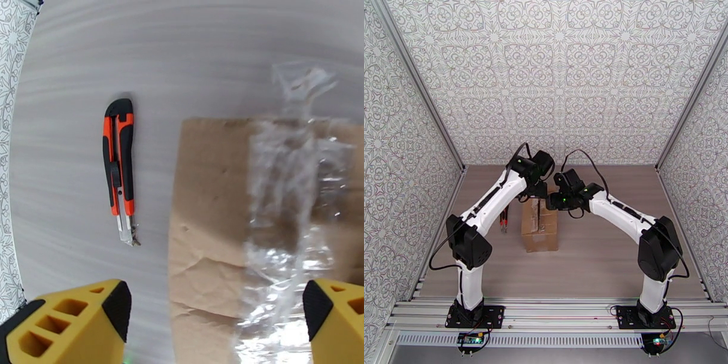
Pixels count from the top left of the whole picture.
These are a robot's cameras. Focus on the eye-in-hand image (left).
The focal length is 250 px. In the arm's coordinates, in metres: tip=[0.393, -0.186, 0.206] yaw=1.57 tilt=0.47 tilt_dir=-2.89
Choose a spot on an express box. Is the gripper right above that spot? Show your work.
Express box: at (218, 203)
Spot straight below the gripper: (225, 260)
Gap right in the image ≈ -0.003 m
Gap up in the image ≈ 0.032 m
Image right, in the arm's axes = (cos(yaw), sin(yaw)) = (cos(1.57), sin(1.57)) = (0.001, 1.000)
Image up, in the arm's axes = (-sin(yaw), cos(yaw)) = (-1.000, 0.001)
Move = gap right × image right + gap up × image up = -0.003 × (0.001, 1.000) + 0.032 × (-1.000, 0.001) = (-0.032, -0.003) m
New position = tip + move = (0.393, -0.186) + (-0.032, -0.003) = (0.361, -0.189) m
Length of the move = √((-0.032)² + (-0.003)²) = 0.032 m
Lined up (within 0.02 m)? 0.032 ≥ 0.02, so no
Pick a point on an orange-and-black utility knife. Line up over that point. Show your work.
Orange-and-black utility knife: at (119, 168)
Spot straight below the gripper: (225, 260)
Gap right in the image ≈ -0.138 m
Gap up in the image ≈ 0.050 m
Image right, in the arm's axes = (cos(yaw), sin(yaw)) = (cos(1.57), sin(1.57)) = (0.001, 1.000)
Image up, in the arm's axes = (-sin(yaw), cos(yaw)) = (-1.000, 0.001)
Move = gap right × image right + gap up × image up = -0.138 × (0.001, 1.000) + 0.050 × (-1.000, 0.001) = (-0.050, -0.138) m
New position = tip + move = (0.393, -0.186) + (-0.050, -0.138) = (0.343, -0.324) m
Length of the move = √((-0.050)² + (-0.138)²) = 0.147 m
Already lined up (within 0.02 m)? 0.147 ≥ 0.02, so no
